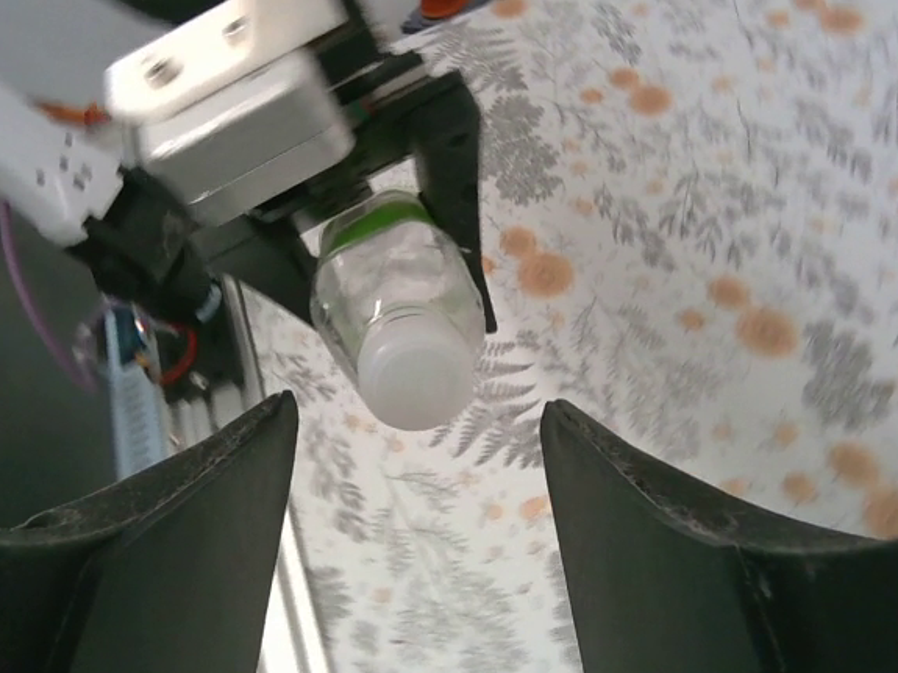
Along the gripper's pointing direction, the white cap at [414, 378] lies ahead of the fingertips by 0.8 inches.
